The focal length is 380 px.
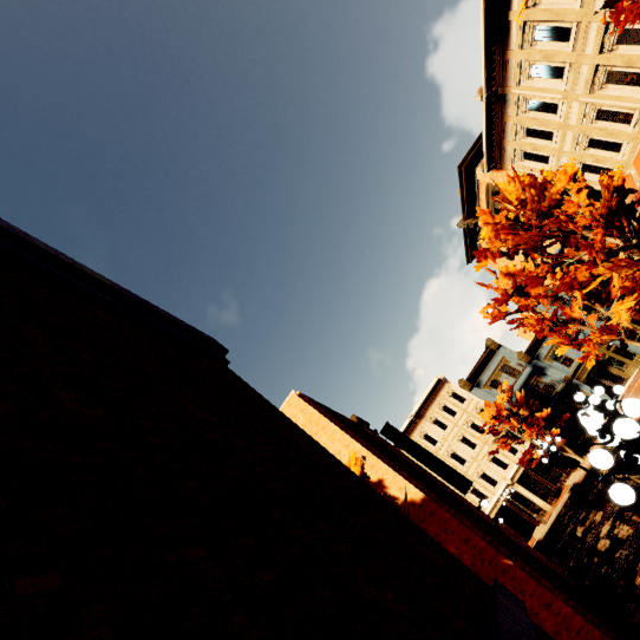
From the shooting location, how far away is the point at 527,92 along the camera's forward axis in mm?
18535

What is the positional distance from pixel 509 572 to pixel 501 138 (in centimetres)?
2100

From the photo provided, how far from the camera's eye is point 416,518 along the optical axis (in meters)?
11.7

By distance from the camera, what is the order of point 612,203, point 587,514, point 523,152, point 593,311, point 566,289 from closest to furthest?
point 612,203
point 566,289
point 587,514
point 523,152
point 593,311

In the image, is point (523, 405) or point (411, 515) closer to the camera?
point (411, 515)

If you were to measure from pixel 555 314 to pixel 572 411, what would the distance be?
1511cm

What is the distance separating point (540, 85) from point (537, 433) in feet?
83.6

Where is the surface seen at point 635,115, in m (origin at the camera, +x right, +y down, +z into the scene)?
(13.33, -8.53, 16.58)

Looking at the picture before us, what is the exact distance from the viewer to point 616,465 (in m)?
20.6

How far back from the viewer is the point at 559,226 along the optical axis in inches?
592

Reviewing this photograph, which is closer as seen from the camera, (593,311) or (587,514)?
(587,514)

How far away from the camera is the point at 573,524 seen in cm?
2085

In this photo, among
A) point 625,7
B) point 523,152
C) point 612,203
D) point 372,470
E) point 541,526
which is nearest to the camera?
point 625,7

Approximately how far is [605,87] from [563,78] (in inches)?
65.5

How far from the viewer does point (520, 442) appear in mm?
32495

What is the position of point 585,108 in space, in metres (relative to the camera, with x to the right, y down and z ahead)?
(11.84, -9.34, 17.53)

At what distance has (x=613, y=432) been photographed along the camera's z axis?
4.71 meters

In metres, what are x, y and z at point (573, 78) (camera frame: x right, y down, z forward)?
(10.78, -10.15, 16.76)

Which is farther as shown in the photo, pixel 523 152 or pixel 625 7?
pixel 523 152

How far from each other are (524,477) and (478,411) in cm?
664

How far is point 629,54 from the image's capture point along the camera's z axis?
15008 mm

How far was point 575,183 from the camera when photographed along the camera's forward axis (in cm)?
1460

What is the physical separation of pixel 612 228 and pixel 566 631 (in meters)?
13.0
